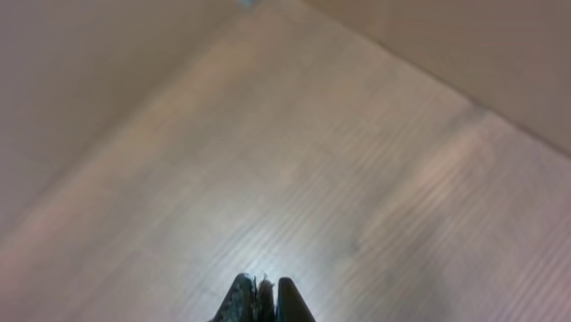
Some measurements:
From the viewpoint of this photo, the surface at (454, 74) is 451 millimetres away.
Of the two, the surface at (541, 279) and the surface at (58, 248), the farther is the surface at (58, 248).
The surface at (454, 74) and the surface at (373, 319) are 325 millimetres apart.
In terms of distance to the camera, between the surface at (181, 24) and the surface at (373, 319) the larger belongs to the surface at (181, 24).
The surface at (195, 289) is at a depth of 404 millimetres.
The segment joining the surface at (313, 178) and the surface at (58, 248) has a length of 356 millimetres.
